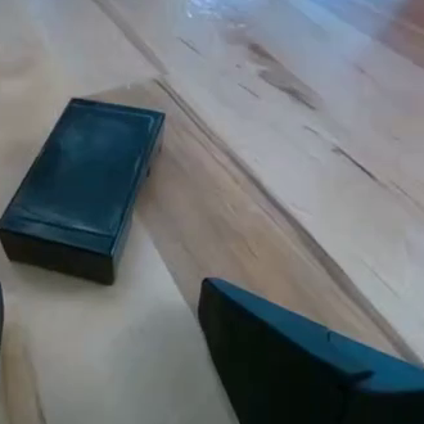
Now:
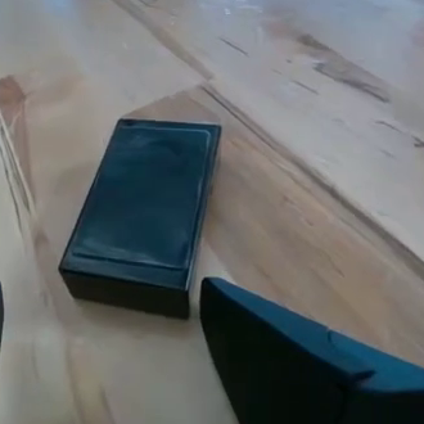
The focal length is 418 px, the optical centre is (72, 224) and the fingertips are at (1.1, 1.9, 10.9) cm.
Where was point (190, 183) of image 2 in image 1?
[129, 162]
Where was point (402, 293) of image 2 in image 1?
[303, 276]
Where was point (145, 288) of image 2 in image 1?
[75, 251]
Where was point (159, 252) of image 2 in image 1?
[93, 220]
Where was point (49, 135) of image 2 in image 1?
[5, 109]
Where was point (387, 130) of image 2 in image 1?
[311, 135]
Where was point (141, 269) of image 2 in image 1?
[74, 233]
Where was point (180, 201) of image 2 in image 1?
[118, 177]
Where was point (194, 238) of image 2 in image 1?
[126, 209]
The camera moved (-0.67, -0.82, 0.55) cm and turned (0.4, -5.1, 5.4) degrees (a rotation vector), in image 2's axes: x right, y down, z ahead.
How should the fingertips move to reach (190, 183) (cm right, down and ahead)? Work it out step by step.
In image 1: (129, 162)
Lens distortion: small
Without the rotation = (129, 162) rotated by (-0.4, 5.1, -5.4) degrees = (161, 157)
Disparity in x = 161 - 190 = -29 px
Pixels from centre = 161 - 72 = 89 px
Depth = (focal length · move right - pixels from centre · move ahead) / disparity = (418 · (-0.67) - 89 · 0.55) / (-29) = (-280.06 - 48.95) / (-29) = -329.01 / (-29) = 11.3 cm
Right of the camera = (x - centre x) · depth / focal length = (190 - 72) · 11.3 / 418 = 3.2 cm
Down from the camera = (y - centre y) · depth / focal length = (183 - 224) · 11.3 / 418 = -1.1 cm
Offset = (right, down, depth) - fingertips = (3.2, -1.1, 11.3) - (1.1, 1.9, 10.9) = (2.1, -3.0, 0.4) cm
Between the fingers? no
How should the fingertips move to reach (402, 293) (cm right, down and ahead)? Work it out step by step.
In image 1: (303, 276)
Lens distortion: small
Without the rotation = (303, 276) rotated by (-0.4, 5.1, -5.4) degrees = (359, 257)
Disparity in x = 359 - 402 = -43 px
Pixels from centre = 359 - 72 = 287 px
Depth = (focal length · move right - pixels from centre · move ahead) / disparity = (418 · (-0.67) - 287 · 0.55) / (-43) = (-280.06 - 157.85) / (-43) = -437.91 / (-43) = 10.2 cm
Right of the camera = (x - centre x) · depth / focal length = (402 - 72) · 10.2 / 418 = 8.1 cm
Down from the camera = (y - centre y) · depth / focal length = (293 - 224) · 10.2 / 418 = 1.7 cm
Offset = (right, down, depth) - fingertips = (8.1, 1.7, 10.2) - (1.1, 1.9, 10.9) = (7.0, -0.2, -0.7) cm
Between the fingers? no
